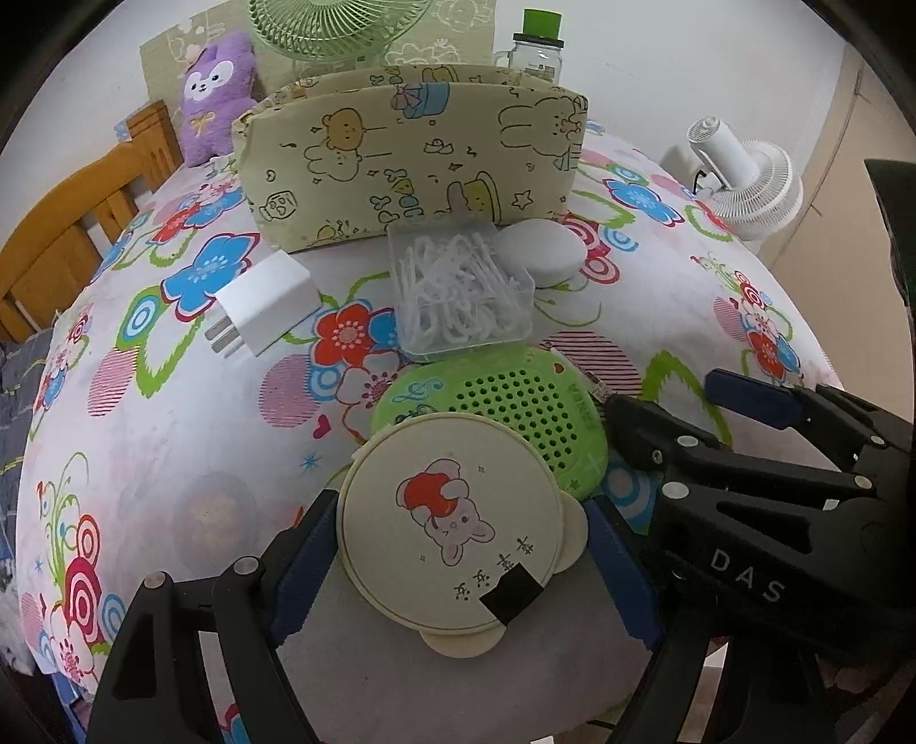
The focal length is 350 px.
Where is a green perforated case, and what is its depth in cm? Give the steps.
Pixel: (526, 388)
Edge pixels: (403, 374), (606, 439)
Apparent size = sqrt((606 - 403)^2 + (439 - 374)^2) = 213 px
Physical size ≈ 8.8 cm
Depth = focal length * physical size / apparent size = 350 * 8.8 / 213 = 14.5 cm
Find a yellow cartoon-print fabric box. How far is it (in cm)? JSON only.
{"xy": [338, 156], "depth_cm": 14.5}
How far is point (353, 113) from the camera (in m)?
0.12
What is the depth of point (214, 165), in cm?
31.7
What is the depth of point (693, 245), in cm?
23.5
